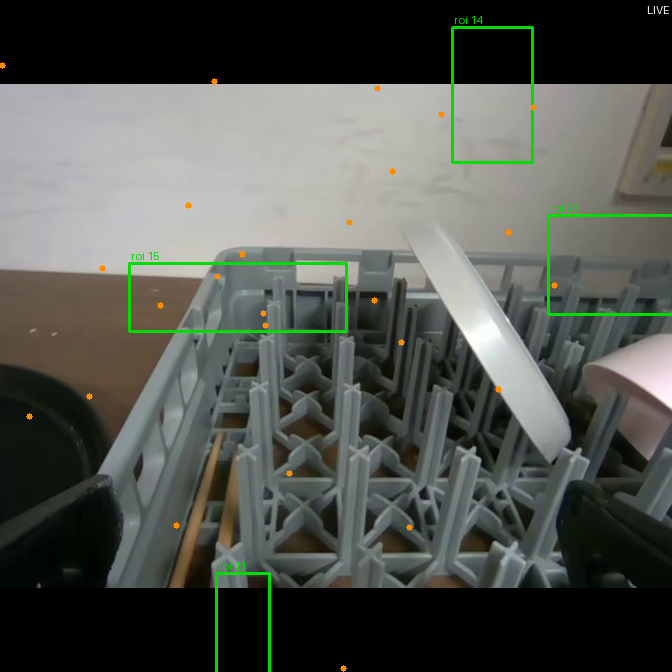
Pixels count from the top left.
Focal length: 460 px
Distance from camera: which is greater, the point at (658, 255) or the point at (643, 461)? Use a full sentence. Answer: Between the point at (658, 255) and the point at (643, 461), the greater distance from the camera belongs to the point at (658, 255).
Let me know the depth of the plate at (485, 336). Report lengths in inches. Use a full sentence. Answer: The camera is separated from the plate at (485, 336) by 8.9in.
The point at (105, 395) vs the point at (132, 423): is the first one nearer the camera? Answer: No.
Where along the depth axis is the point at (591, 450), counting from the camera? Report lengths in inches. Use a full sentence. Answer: The camera sees the point at (591, 450) at a depth of 11.6in.
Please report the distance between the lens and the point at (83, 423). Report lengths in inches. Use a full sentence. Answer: The point at (83, 423) appears at a camera distance of 13.6in.
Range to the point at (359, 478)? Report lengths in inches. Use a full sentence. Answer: The z-distance from the camera to the point at (359, 478) is 8.7in.
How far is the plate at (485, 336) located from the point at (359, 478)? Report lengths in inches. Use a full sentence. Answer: The 3D distance between the plate at (485, 336) and the point at (359, 478) comes to 3.7in.
